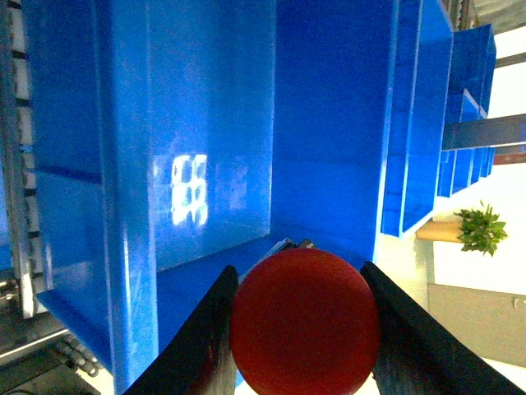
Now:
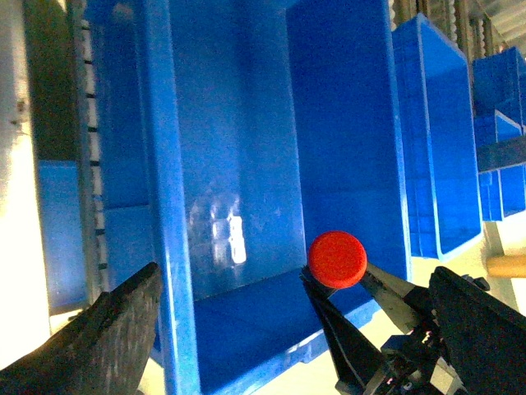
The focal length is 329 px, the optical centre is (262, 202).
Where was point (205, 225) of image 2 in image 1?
[165, 190]
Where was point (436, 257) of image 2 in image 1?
[397, 235]
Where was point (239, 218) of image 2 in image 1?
[203, 182]
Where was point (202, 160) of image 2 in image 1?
[166, 111]
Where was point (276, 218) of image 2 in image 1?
[243, 184]
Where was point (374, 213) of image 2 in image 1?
[349, 190]
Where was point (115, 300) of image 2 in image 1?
on the gripper
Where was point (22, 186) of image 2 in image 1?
out of view
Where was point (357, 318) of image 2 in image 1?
hidden
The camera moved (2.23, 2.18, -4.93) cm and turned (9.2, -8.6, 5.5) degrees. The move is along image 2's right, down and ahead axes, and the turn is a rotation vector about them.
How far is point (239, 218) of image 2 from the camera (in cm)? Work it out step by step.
Same point in image 1: (203, 182)
Lens distortion: small
With the camera's turn undone = (203, 182) rotated by (-9.2, 8.6, -5.5) degrees = (254, 238)
Disparity in y = 238 - 218 = 20 px
Pixels from centre = 238 - 202 = 36 px
Depth = (focal length * move down - pixels from centre * move ahead) / disparity = (329 * 2.18 - 36 * (-4.93)) / 20 = (717.22 - (-177.48)) / 20 = 894.7 / 20 = 44.7 cm
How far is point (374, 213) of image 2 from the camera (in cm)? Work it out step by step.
Same point in image 1: (349, 190)
Lens distortion: small
With the camera's turn undone = (349, 190) rotated by (-9.2, 8.6, -5.5) degrees = (406, 233)
Disparity in x = 406 - 374 = 32 px
Pixels from centre = 406 - 262 = 144 px
Depth = (focal length * move right - pixels from centre * move ahead) / disparity = (329 * 2.23 - 144 * (-4.93)) / 32 = (733.67 - (-709.92)) / 32 = 1443.59 / 32 = 45.1 cm
